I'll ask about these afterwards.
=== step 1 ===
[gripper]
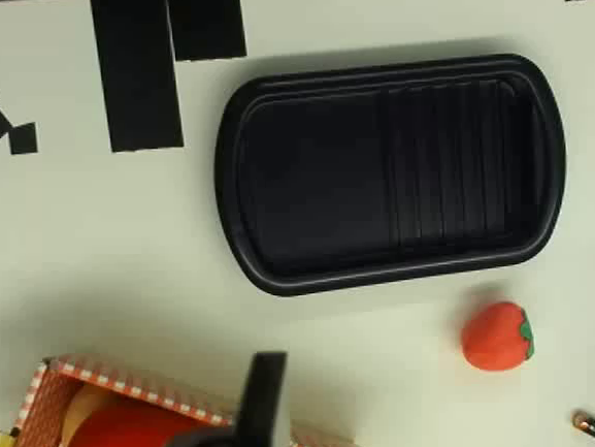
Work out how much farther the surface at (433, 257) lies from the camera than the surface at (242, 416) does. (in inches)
16.9
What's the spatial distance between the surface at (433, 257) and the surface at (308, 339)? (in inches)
4.5
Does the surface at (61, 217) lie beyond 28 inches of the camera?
nope
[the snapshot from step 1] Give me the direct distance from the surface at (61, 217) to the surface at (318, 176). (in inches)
7.3
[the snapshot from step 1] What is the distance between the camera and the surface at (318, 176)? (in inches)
21.8
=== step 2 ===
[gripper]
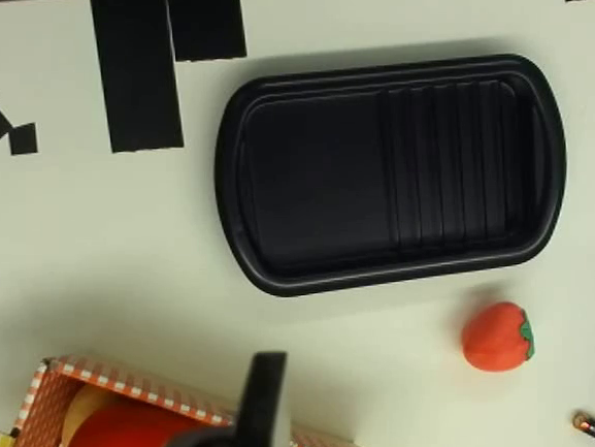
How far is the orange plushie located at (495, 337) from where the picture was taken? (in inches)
21.7
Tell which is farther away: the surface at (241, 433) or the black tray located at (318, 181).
black tray located at (318, 181)
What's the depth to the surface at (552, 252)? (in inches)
23.1
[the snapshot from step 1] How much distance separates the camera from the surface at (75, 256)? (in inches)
22.0
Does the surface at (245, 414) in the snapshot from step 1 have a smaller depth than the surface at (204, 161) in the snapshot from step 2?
yep
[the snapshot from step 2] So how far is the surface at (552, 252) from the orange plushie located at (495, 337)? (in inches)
3.5
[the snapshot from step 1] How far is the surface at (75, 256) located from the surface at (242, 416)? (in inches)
18.0
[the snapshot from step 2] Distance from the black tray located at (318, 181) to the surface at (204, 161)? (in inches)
3.3
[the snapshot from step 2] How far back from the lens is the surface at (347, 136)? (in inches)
21.6
